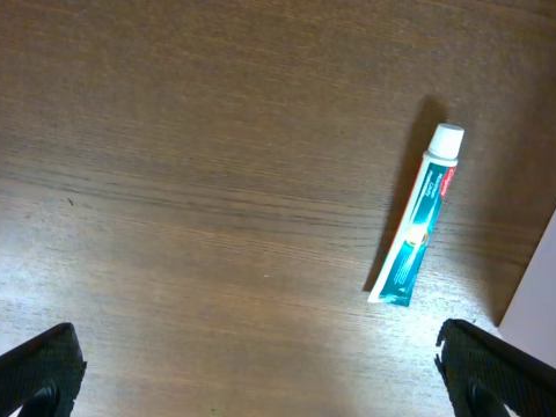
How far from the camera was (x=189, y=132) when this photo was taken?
25.2 centimetres

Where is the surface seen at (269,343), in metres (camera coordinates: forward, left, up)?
(0.329, 0.008, -0.118)

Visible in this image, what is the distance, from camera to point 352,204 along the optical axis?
0.28 metres

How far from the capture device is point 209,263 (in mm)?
294

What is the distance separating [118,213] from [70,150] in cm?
5.5

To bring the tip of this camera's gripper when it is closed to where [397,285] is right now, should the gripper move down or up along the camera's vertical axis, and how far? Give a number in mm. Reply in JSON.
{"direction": "down", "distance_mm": 25}

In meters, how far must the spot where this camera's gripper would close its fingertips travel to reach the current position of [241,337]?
0.24

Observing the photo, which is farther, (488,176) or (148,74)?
(488,176)

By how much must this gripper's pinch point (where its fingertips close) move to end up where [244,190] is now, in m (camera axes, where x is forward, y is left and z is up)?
(0.174, 0.020, 0.047)

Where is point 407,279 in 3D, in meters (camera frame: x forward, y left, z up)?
(0.288, -0.097, -0.054)

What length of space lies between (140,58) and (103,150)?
0.222 feet

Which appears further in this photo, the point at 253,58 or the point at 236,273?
the point at 236,273

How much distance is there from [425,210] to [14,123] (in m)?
0.28

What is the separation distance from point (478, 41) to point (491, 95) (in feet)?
0.12

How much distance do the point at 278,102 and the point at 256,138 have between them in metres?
0.03

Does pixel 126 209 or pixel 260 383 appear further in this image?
pixel 260 383

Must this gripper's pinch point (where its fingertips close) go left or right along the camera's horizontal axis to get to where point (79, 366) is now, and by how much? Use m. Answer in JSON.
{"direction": "left", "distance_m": 0.047}

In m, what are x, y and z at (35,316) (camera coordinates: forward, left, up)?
(0.314, 0.210, -0.093)

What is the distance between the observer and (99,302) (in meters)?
0.31

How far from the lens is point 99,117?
9.69 inches

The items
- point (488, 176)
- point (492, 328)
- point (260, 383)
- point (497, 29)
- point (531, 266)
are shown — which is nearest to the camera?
point (497, 29)

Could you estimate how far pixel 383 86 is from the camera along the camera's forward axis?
241 millimetres

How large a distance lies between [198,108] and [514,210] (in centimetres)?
23.7

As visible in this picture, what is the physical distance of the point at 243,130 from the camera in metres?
0.25

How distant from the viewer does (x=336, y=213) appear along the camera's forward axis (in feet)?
0.91

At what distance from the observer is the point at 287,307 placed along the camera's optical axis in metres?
0.31

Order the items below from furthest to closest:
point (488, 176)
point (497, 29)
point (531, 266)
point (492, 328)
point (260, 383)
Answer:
1. point (260, 383)
2. point (492, 328)
3. point (531, 266)
4. point (488, 176)
5. point (497, 29)
